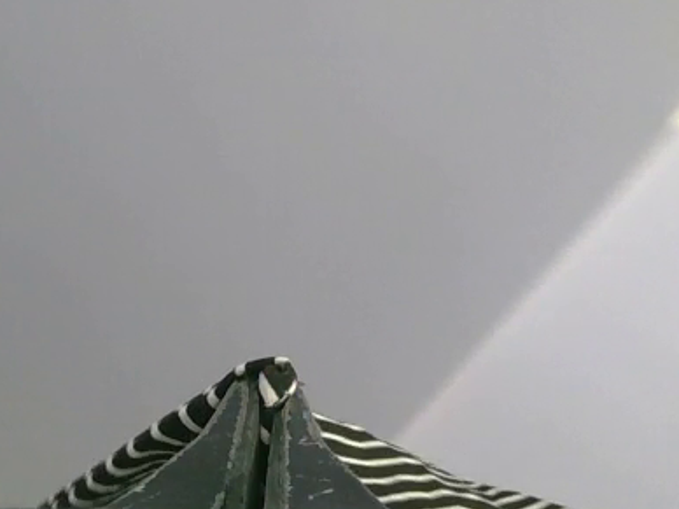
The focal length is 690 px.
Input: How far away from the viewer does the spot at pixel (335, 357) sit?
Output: Roughly 72.7 cm.
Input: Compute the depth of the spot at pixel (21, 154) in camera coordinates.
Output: Roughly 40.7 cm.
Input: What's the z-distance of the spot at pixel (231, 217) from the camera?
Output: Roughly 53.4 cm.
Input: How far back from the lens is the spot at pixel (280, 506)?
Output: Roughly 8.1 cm.
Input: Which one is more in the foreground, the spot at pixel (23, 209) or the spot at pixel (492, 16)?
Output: The spot at pixel (23, 209).
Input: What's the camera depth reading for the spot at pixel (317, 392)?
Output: Roughly 74.5 cm.
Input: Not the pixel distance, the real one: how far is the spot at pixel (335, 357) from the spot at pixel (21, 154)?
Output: Roughly 40.8 cm.
